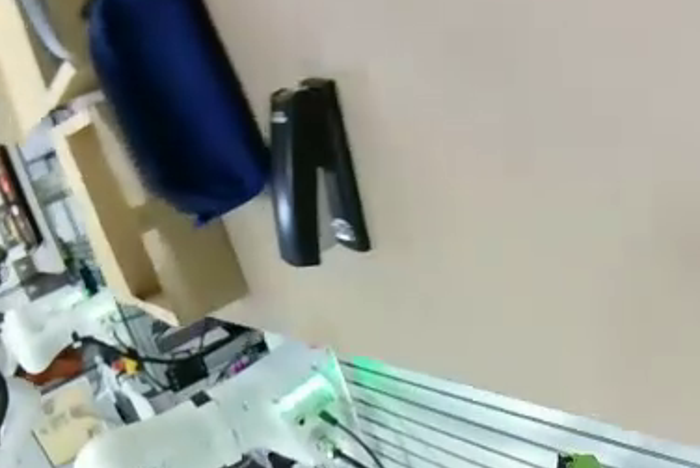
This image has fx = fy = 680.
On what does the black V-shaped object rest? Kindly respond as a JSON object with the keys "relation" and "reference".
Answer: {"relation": "on", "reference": "beige tabletop"}
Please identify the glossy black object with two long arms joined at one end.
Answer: A black stapler
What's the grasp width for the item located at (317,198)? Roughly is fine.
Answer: I'd estimate 54mm.
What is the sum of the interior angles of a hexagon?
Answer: The interior angles of a hexagon sum to 720 degrees.
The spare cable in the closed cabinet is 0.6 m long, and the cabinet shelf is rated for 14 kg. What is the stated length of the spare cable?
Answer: 0.6 m
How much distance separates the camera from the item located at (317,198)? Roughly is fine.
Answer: Around 426mm.
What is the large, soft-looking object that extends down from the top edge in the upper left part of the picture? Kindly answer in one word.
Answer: Pouch
